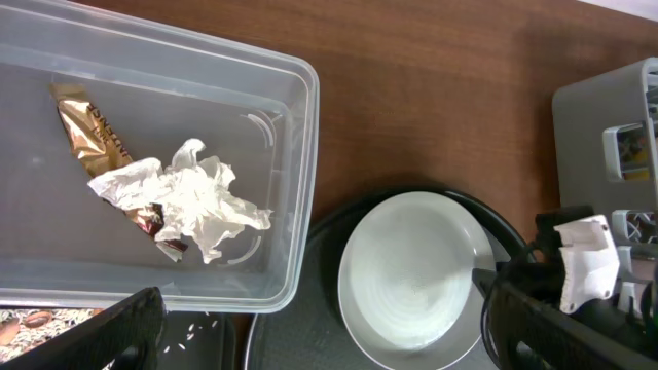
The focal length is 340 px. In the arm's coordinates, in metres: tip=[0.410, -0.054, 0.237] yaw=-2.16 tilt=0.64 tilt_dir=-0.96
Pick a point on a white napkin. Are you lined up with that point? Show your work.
White napkin: at (207, 215)
Where the gripper would land if it went straight down: (264, 252)
Error right in the image ≈ -0.051 m
Error up in the image ≈ 0.033 m
Image right, in the arm's axes = (cos(yaw), sin(yaw)) = (cos(-2.16), sin(-2.16)) = (-0.556, -0.831)
Image up, in the arm's axes = (-sin(yaw), cos(yaw)) = (0.831, -0.556)
Move = error right × image right + error up × image up = -0.051 × (-0.556, -0.831) + 0.033 × (0.831, -0.556) = (0.056, 0.024) m
Goal = tip + move = (0.410, -0.054) + (0.056, 0.024) = (0.466, -0.030) m
Distance to move = √(0.056² + 0.024²) = 0.061 m
Lined up (within 0.02 m)? 0.061 ≥ 0.02, so no
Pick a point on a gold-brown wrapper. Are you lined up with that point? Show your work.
Gold-brown wrapper: at (99, 150)
Where the gripper would land if it went straight down: (264, 252)
Error right in the image ≈ -0.143 m
Error up in the image ≈ 0.086 m
Image right, in the arm's axes = (cos(yaw), sin(yaw)) = (cos(-2.16), sin(-2.16)) = (-0.556, -0.831)
Image up, in the arm's axes = (-sin(yaw), cos(yaw)) = (0.831, -0.556)
Move = error right × image right + error up × image up = -0.143 × (-0.556, -0.831) + 0.086 × (0.831, -0.556) = (0.151, 0.071) m
Goal = tip + move = (0.410, -0.054) + (0.151, 0.071) = (0.561, 0.017) m
Distance to move = √(0.151² + 0.071²) = 0.167 m
Lined up (within 0.02 m)? 0.167 ≥ 0.02, so no
